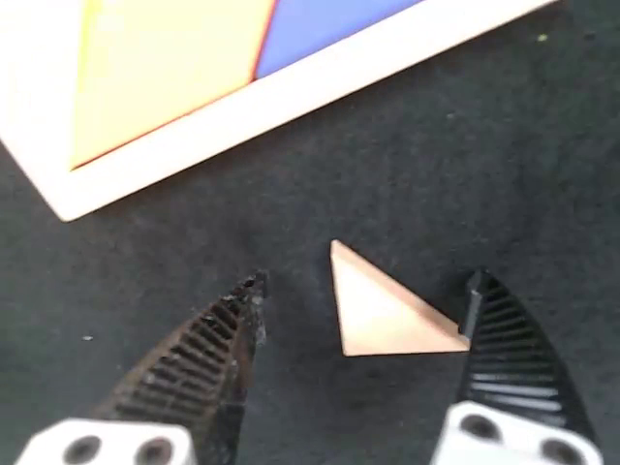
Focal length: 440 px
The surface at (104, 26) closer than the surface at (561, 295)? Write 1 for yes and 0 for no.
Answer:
1
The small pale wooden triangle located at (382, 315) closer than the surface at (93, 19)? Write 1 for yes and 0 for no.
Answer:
0
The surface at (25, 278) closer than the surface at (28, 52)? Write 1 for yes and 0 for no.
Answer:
0
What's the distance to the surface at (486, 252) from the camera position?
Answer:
Estimated at 125 millimetres.
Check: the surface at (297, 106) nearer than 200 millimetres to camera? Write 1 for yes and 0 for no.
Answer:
1
